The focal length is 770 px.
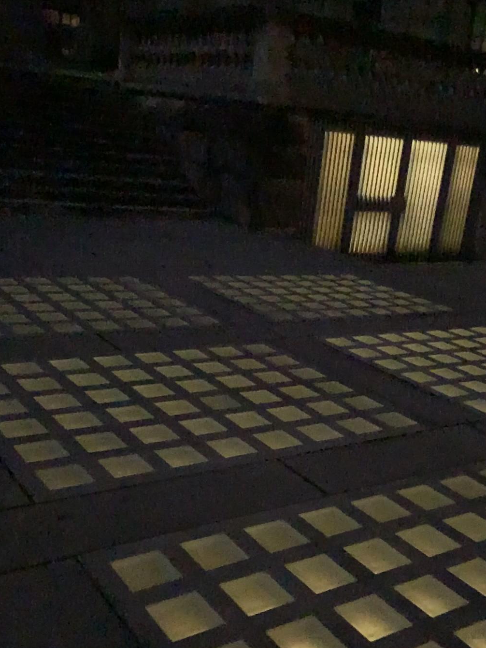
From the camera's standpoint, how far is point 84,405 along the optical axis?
12.6 ft

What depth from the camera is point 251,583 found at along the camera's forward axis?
2.50m

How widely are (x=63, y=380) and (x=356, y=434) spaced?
1585 millimetres

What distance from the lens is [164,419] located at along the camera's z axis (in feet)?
12.3

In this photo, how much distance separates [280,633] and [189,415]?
66.5 inches

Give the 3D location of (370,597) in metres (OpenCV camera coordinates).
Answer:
(0.42, 0.91, 2.48)

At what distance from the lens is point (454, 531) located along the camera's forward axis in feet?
9.77

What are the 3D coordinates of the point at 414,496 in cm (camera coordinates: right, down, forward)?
(74, 74, 325)

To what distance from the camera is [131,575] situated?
2468mm

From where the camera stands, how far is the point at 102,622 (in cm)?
222

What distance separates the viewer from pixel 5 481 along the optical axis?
9.84 ft

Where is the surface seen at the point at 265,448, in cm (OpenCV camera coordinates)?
(11, 58, 355)

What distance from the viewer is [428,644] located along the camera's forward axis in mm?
2267

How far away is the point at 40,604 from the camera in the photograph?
227 cm
